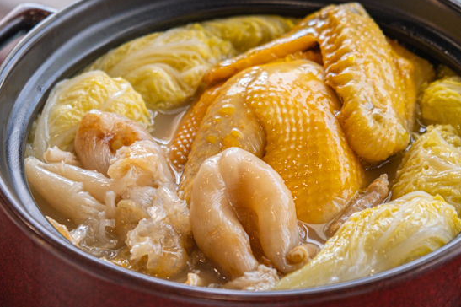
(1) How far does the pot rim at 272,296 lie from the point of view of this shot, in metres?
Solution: 0.405 metres
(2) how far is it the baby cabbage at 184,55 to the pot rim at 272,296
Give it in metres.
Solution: 0.216 metres
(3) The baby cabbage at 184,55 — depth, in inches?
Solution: 22.9 inches
